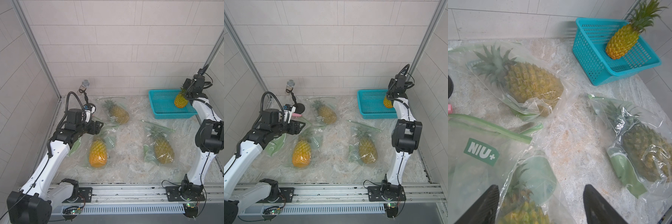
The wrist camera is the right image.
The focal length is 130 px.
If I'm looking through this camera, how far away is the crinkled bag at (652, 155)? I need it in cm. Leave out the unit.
34.3
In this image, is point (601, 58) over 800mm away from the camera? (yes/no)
no
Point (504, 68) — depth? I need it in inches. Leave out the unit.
11.6
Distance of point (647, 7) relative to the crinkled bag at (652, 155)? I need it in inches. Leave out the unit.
18.9
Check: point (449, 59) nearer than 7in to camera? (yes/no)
no
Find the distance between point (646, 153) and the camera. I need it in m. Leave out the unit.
0.347
